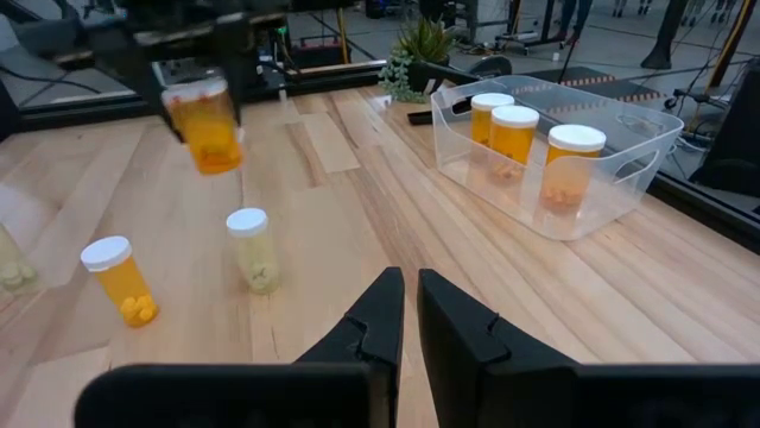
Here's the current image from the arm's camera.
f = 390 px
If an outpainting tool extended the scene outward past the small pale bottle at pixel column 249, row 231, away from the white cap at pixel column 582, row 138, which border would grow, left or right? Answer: left
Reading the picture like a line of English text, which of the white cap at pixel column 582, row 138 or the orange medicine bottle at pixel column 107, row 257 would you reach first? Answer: the orange medicine bottle
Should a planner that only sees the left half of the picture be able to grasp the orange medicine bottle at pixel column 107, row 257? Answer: yes
